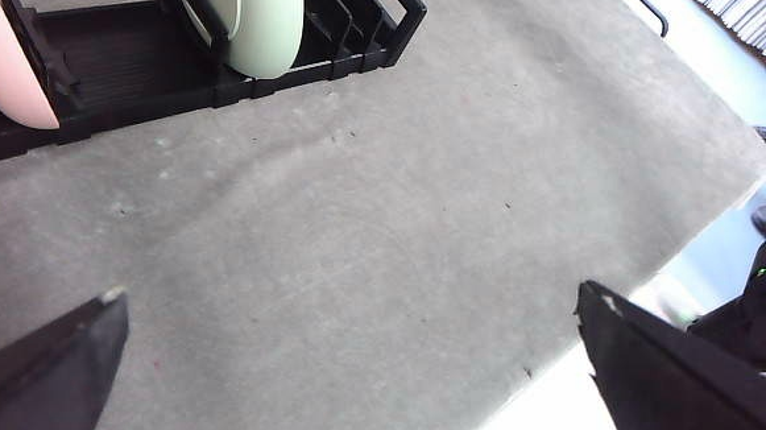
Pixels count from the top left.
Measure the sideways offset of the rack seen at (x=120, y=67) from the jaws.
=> Just about 7.6 inches to the left.
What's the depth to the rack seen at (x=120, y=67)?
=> 19.3 inches or so.
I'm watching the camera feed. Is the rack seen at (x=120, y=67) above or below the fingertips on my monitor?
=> In the picture, the rack seen at (x=120, y=67) is above the fingertips.
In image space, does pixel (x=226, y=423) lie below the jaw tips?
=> Yes.
